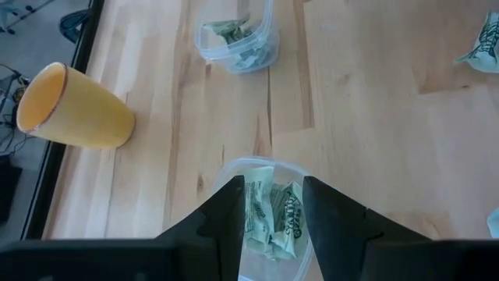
Q: Placing cropped thumbnails of the orange cup and the pale green packet seen at 480,58 side by side in their original left-to-right order, which would be at the right end, the orange cup or the pale green packet seen at 480,58?
A: the pale green packet
Q: If someone wants to set a spoon beside the orange cup on the side opposite the gripper, which side, right or left, in the camera's view should they use?
A: left
Q: If the pale green packet seen at 480,58 were pushed to the right in the image, would it end up nearer the photo's centre?
A: no
